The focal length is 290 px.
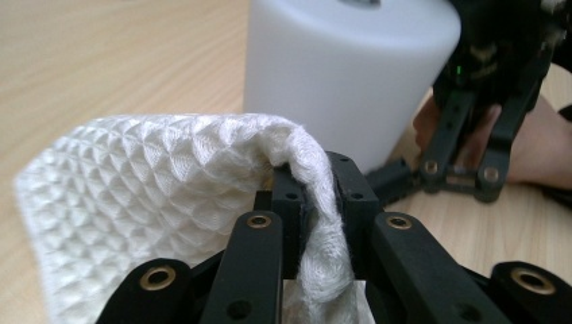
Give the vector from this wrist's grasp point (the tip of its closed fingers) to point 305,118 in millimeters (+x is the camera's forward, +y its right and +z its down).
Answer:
(5, -2, -25)

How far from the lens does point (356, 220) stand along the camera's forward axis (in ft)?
0.25

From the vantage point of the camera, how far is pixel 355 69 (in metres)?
0.10

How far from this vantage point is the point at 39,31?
0.27 m

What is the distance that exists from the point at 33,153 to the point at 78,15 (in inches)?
7.44

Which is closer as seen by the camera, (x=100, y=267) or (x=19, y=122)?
(x=100, y=267)

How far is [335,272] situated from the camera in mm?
74

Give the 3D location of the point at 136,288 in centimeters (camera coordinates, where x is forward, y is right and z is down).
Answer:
(5.5, -2.8, 2.4)

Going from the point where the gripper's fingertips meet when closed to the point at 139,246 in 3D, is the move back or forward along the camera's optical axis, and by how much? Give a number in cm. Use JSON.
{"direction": "forward", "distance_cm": 2.3}

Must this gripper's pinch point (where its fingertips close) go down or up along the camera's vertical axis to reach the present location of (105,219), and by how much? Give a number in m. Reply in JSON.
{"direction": "down", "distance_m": 0.020}

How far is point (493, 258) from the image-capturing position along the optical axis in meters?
0.18

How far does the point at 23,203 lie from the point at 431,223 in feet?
0.80

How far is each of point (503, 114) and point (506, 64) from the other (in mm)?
26

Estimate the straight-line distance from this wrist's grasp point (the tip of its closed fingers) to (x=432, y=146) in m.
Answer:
0.06

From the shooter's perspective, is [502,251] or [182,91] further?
[182,91]

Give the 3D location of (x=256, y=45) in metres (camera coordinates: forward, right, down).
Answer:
(0.113, -0.011, -0.045)

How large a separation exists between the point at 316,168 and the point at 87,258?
0.12 metres

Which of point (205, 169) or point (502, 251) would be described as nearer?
point (205, 169)

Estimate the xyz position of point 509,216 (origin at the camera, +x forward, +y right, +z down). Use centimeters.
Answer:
(20.7, 15.9, 3.9)

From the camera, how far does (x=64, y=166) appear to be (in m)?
0.16

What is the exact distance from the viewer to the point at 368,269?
0.08 m

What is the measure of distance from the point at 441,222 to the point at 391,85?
0.14 meters

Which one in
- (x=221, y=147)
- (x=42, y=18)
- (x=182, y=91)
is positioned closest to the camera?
(x=221, y=147)

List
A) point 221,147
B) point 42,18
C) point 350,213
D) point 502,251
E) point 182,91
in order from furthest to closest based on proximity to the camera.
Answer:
point 42,18 → point 182,91 → point 502,251 → point 221,147 → point 350,213

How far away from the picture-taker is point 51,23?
28.0 cm

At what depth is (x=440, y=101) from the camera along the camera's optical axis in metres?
0.16

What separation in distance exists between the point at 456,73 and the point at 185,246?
0.502 ft
